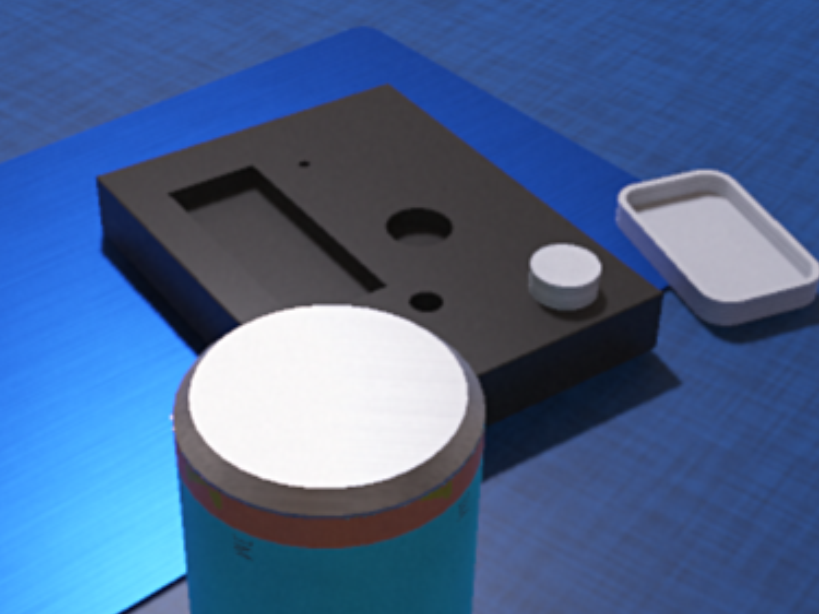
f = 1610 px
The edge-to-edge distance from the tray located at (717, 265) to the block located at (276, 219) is 2.4 centimeters.
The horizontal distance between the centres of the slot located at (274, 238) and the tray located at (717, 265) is 16.1 centimeters.
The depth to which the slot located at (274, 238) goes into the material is 0.8 centimeters.
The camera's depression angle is 38°.
